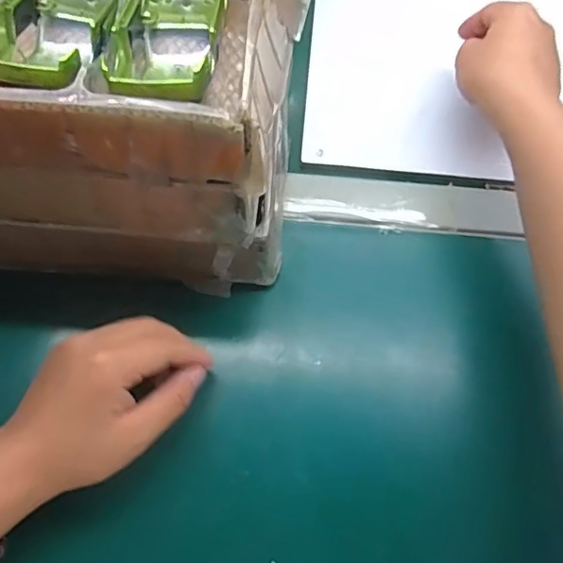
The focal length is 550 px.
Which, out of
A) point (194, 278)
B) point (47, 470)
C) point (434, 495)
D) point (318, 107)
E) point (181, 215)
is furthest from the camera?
point (318, 107)

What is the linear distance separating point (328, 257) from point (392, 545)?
0.221 m

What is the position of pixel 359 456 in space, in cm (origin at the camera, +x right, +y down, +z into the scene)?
(6.0, 13.7, 43.2)

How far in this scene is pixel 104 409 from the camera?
0.925 ft

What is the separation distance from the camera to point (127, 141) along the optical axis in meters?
0.265

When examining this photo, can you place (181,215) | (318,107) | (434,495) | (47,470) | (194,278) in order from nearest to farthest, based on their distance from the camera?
(47,470), (181,215), (194,278), (434,495), (318,107)

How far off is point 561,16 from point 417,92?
20.2cm

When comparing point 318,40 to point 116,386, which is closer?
point 116,386

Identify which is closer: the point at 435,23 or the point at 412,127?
the point at 412,127

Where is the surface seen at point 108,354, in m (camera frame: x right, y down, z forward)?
(-0.092, 0.039, 0.286)

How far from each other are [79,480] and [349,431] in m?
0.217

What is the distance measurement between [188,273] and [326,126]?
17.7 cm

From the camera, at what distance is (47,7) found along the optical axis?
12.65 inches

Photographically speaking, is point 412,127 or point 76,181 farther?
point 412,127

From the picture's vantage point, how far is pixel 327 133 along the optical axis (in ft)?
1.463

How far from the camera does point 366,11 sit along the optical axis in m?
0.508

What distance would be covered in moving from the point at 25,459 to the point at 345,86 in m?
0.373

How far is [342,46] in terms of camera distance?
0.489 meters

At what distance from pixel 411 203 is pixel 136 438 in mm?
262

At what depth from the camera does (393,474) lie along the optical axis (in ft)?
1.399

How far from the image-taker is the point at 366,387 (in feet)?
1.427

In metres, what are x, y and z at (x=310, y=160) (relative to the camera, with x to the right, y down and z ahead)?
(0.022, -0.097, 0.435)

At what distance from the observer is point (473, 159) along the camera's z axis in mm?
437
